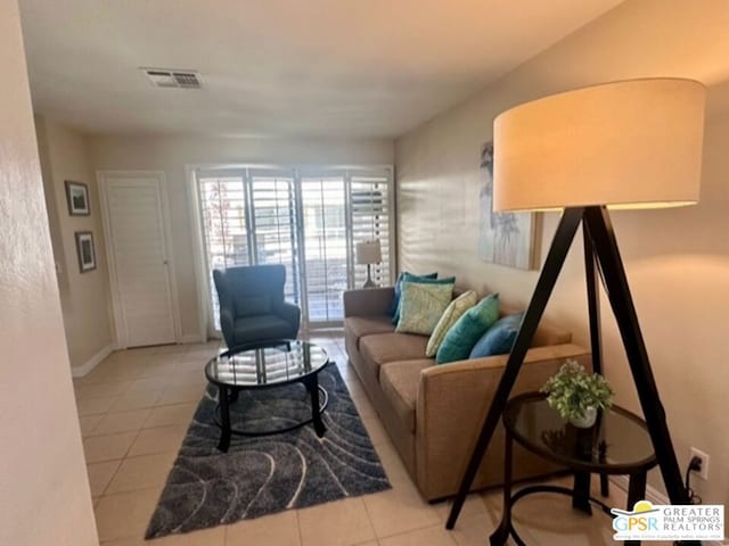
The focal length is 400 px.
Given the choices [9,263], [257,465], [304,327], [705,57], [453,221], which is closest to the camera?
[9,263]

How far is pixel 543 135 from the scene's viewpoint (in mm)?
1244

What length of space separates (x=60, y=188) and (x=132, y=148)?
0.89 m

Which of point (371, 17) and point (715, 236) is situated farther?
point (371, 17)

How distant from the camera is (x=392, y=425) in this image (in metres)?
2.32

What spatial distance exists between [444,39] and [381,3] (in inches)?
19.2

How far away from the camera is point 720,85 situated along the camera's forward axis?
4.81ft

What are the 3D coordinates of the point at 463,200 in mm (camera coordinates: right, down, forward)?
(808, -593, 3266)

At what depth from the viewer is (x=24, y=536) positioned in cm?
82

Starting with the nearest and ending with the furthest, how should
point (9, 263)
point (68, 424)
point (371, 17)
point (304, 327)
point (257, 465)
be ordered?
point (9, 263) < point (68, 424) < point (371, 17) < point (257, 465) < point (304, 327)

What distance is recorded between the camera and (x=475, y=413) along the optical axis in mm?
1873

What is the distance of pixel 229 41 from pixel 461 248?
2.24 metres

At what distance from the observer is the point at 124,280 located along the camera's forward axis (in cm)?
436

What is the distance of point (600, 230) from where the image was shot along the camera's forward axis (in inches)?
51.8

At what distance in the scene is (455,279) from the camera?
3406mm

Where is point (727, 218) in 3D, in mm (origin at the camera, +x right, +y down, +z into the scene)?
(1333, -199, 1462)

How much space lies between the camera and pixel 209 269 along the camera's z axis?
15.0 feet

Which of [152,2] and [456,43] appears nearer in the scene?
[152,2]

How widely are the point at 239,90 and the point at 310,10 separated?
3.99 feet

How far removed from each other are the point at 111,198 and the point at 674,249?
4778 mm

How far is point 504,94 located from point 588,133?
5.51ft

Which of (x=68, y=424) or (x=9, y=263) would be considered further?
(x=68, y=424)

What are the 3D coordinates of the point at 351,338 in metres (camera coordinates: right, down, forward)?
(-0.11, 0.56, 3.43)
